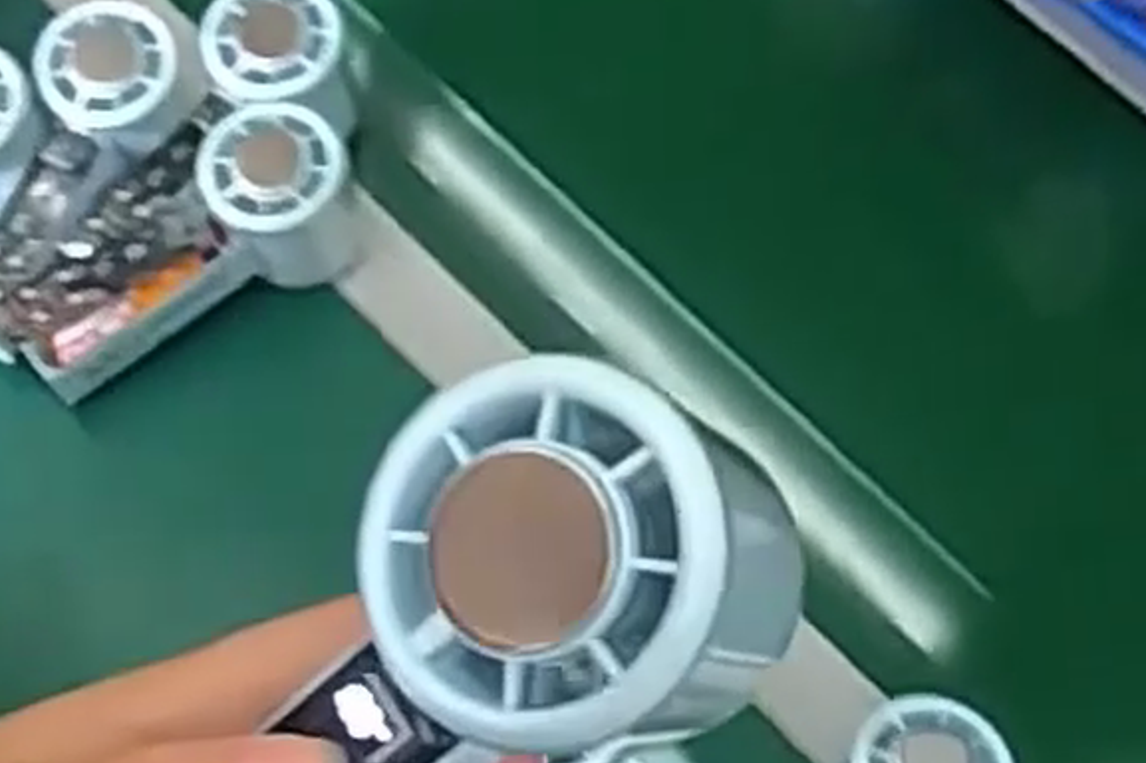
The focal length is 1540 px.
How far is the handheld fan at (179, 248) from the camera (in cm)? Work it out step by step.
Edges: (9, 328), (350, 162)
Actual span ≈ 15.8 cm
Span in the image = √((350 − 9)² + (328 − 162)²) = 379 px
Depth = focal length × actual span ÷ span in the image = 1540 × 15.8 ÷ 379 = 64.2 cm
